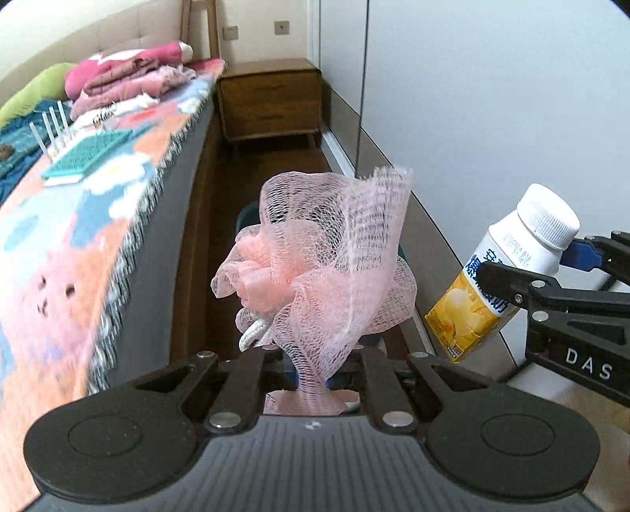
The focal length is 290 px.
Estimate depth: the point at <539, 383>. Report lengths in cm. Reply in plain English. The estimated depth of the point at <539, 383> from the camera is 28.4 centimetres.
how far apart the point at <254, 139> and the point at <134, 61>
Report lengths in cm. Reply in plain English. The 3D distance between the point at <254, 139> and the point at <134, 61> comes to 77.0 centimetres.
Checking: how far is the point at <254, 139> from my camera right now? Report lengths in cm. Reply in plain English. Along the camera's viewing axis, the point at <254, 139> is 139.1 centimetres out.
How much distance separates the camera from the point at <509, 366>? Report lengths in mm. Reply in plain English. Along the camera's viewing axis, the point at <509, 366> is 370 millimetres out.
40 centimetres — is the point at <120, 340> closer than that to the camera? yes
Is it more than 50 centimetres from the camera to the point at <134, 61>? yes
